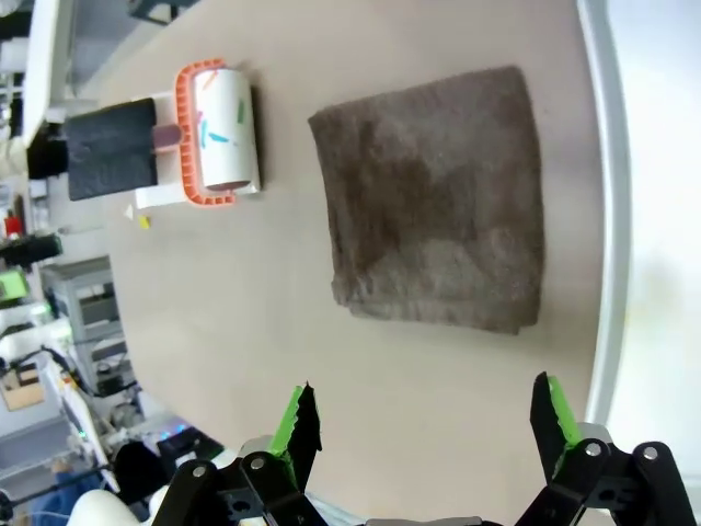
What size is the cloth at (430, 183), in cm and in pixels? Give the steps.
Actual size ≈ 15.9 cm
Endpoints: (417, 87), (450, 324)
Size in the image = sqrt((450 - 417)^2 + (324 - 87)^2) = 239 px
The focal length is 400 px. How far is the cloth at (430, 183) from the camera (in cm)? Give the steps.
Depth = focal length * actual size / size in the image = 400 * 15.9 / 239 = 26.6 cm
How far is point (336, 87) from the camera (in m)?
0.286
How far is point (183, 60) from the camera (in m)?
0.405
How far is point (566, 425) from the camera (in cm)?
8.9
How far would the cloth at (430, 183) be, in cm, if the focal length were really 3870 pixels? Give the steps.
Depth = focal length * actual size / size in the image = 3870 * 15.9 / 239 = 257.5 cm
